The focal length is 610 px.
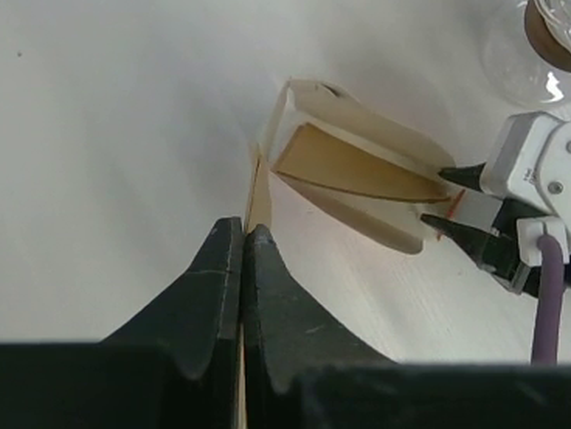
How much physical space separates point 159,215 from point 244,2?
0.185 meters

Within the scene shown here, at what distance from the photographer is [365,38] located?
18.57 inches

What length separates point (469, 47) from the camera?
466 mm

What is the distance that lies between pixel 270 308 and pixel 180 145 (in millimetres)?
404

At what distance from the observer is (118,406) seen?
33mm

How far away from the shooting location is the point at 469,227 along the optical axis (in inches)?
15.01

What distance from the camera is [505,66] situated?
0.464 metres

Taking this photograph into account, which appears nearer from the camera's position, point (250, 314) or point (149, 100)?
point (250, 314)

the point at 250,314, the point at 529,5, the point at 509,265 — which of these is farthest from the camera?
the point at 529,5

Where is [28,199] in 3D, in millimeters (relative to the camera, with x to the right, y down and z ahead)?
(-214, -12, 491)

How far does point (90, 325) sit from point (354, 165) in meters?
0.248

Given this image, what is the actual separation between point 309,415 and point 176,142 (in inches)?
18.18

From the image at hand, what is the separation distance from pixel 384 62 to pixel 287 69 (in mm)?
75

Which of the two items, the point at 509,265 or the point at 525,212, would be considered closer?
the point at 525,212

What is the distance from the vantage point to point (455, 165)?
464 millimetres

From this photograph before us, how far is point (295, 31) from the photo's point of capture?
18.72 inches

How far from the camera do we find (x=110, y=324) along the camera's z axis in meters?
0.486

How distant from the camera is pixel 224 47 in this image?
0.480m

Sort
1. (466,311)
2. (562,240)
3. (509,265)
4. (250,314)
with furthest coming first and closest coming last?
(466,311) → (509,265) → (562,240) → (250,314)

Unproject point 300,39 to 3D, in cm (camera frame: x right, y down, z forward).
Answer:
(1.1, -13.9, 47.5)

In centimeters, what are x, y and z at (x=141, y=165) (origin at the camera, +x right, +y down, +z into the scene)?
(-11.7, -4.0, 48.4)

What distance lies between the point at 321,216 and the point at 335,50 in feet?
0.429

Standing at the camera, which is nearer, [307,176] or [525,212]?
[525,212]
